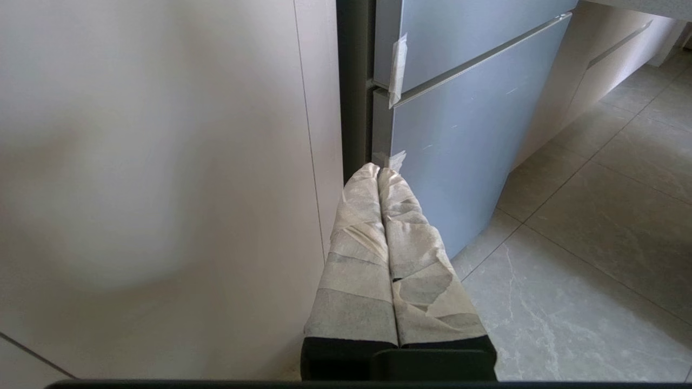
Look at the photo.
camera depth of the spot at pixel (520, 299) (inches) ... 45
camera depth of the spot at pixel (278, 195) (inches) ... 24
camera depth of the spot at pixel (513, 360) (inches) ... 40
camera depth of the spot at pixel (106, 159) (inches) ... 15
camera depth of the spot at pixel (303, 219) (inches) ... 27
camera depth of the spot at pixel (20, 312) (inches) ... 16
